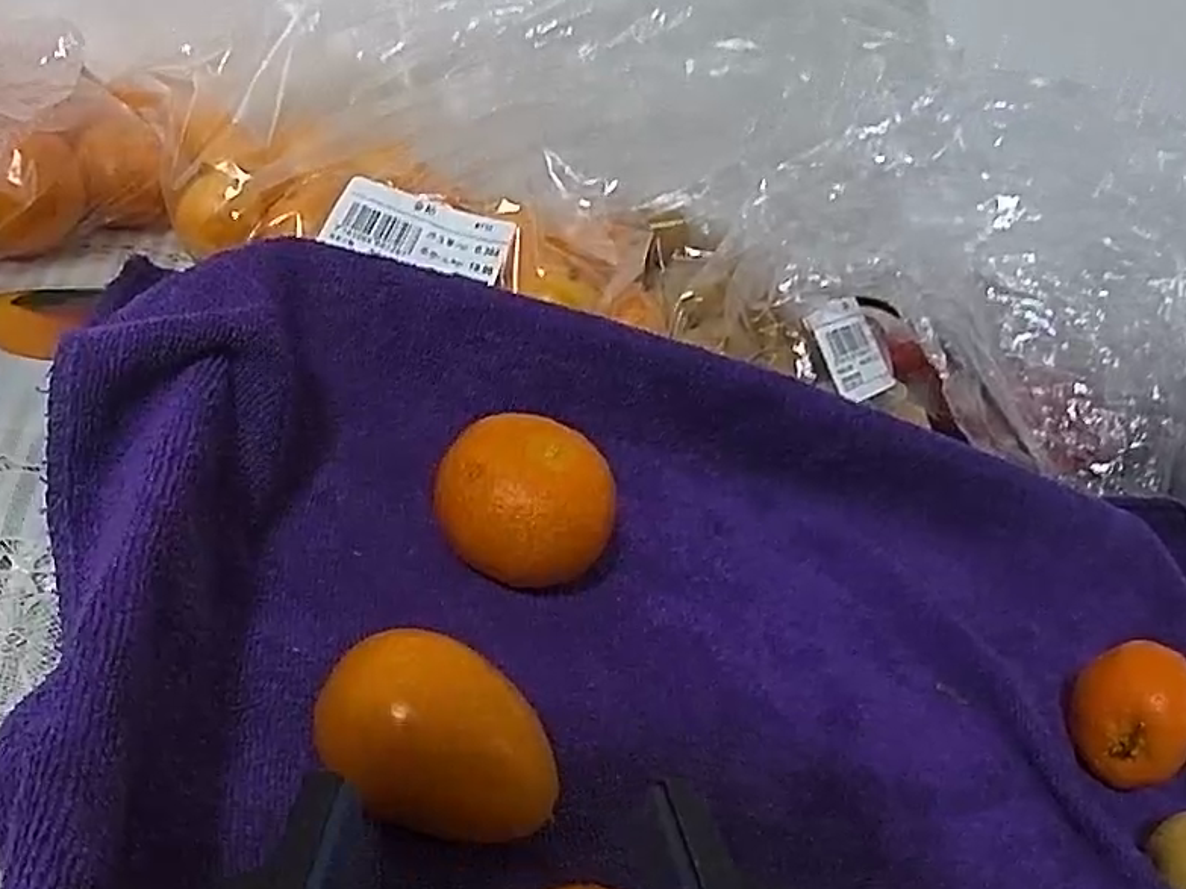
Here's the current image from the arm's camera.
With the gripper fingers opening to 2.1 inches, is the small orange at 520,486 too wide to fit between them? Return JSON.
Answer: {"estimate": false}
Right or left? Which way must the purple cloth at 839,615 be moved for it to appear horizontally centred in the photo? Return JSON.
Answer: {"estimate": "left"}
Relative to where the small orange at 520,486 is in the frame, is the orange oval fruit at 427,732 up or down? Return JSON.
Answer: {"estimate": "down"}
